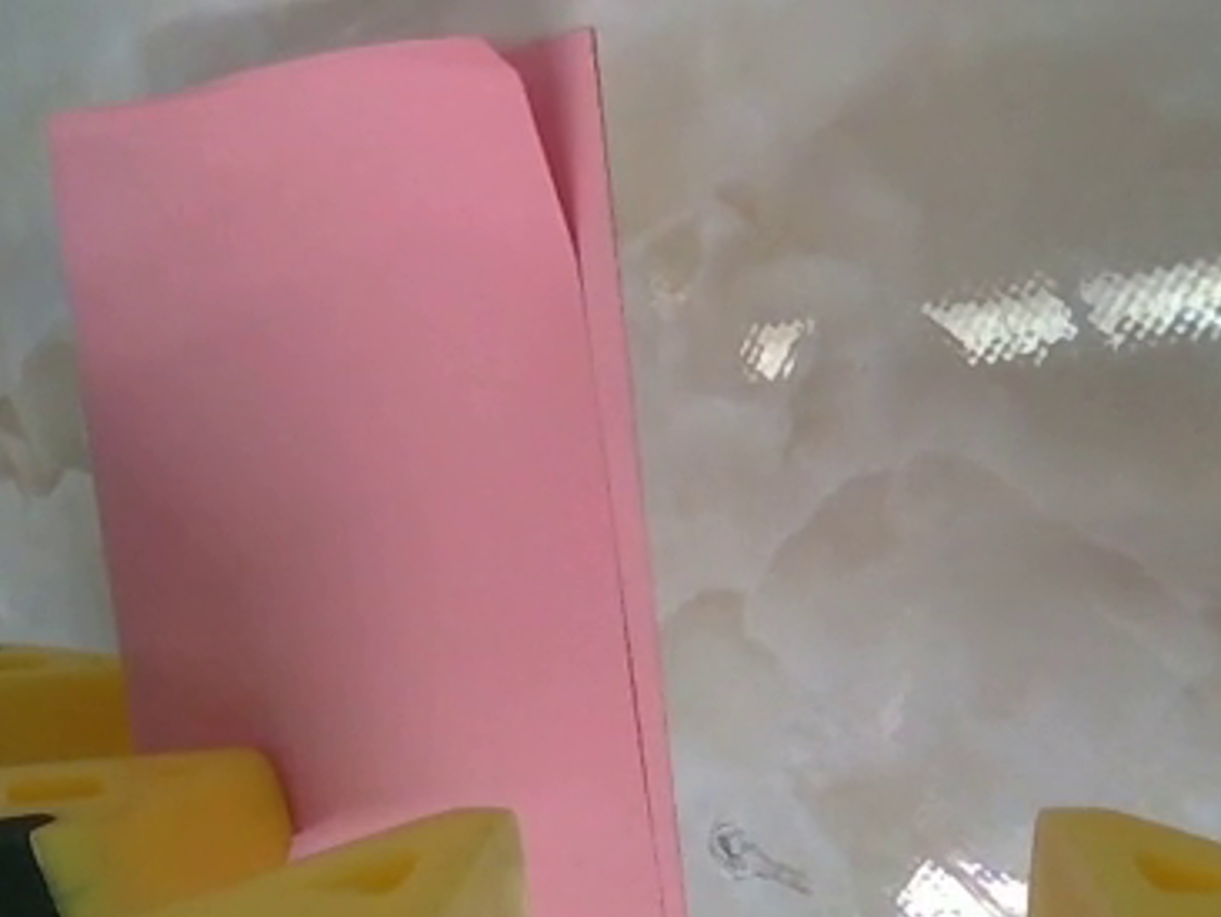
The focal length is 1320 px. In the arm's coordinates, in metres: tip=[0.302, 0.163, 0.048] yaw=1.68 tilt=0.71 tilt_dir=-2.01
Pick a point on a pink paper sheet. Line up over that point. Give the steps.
Pink paper sheet: at (345, 278)
Spot straight below the gripper: (1024, 709)
Error right in the image ≈ -0.096 m
Error up in the image ≈ 0.040 m
Image right, in the arm's axes = (cos(yaw), sin(yaw)) = (cos(1.68), sin(1.68)) = (-0.109, 0.994)
Image up, in the arm's axes = (-sin(yaw), cos(yaw)) = (-0.994, -0.109)
Move = error right × image right + error up × image up = -0.096 × (-0.109, 0.994) + 0.040 × (-0.994, -0.109) = (-0.029, -0.100) m
Target = tip + move = (0.302, 0.163) + (-0.029, -0.100) = (0.273, 0.063) m
Length of the move = √((-0.029)² + (-0.100)²) = 0.104 m
Lined up before the move (within 0.02 m)? 0.104 ≥ 0.02, so no
